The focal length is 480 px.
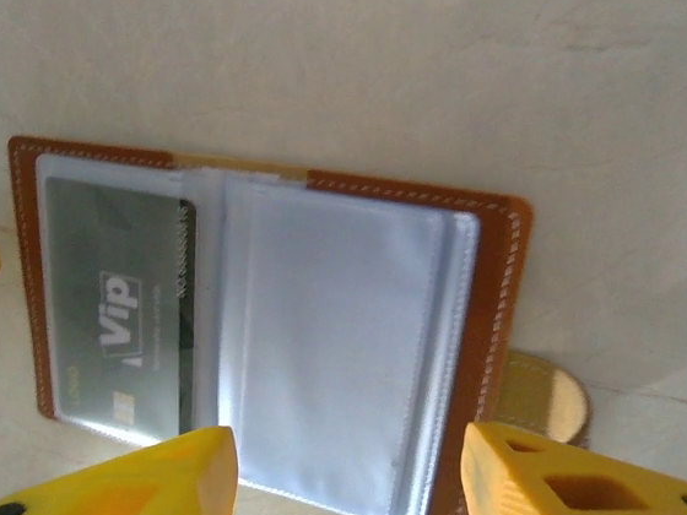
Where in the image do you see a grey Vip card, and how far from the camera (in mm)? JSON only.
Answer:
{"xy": [113, 305], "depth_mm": 153}

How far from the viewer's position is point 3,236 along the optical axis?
0.575ft

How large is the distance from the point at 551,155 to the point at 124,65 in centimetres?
12.4

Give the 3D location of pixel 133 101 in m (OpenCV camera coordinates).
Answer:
(-0.064, -0.048, 0.147)

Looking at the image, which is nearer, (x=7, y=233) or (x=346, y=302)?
(x=346, y=302)

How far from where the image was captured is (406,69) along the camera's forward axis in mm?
121

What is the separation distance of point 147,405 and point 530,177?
137 millimetres

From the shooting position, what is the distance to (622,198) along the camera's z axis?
0.371 feet

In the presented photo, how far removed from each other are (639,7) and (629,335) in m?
0.07

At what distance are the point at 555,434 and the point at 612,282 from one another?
4.4 centimetres

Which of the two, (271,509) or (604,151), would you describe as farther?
(271,509)

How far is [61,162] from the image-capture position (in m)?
0.15

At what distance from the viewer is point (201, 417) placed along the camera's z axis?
153 mm

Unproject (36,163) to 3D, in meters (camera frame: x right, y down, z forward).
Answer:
(-0.099, -0.030, 0.154)

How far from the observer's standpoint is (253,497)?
167 millimetres

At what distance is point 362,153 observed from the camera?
129 mm

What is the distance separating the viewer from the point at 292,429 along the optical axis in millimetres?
143

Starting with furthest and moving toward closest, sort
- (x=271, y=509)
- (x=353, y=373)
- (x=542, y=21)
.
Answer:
(x=271, y=509)
(x=353, y=373)
(x=542, y=21)
